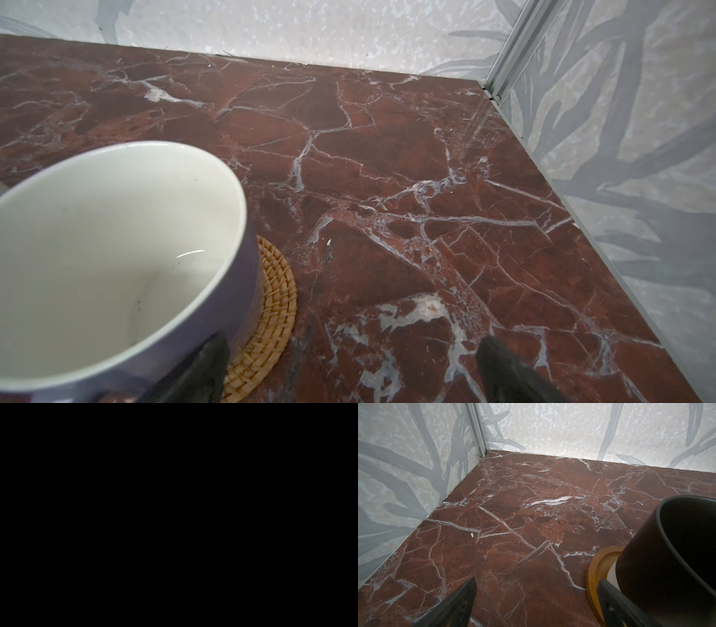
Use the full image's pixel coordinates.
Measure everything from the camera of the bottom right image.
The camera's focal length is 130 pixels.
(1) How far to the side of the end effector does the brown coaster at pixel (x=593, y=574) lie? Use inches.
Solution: right by 2.9
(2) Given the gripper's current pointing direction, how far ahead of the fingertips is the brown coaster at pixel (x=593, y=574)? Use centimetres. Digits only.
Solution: 4.7
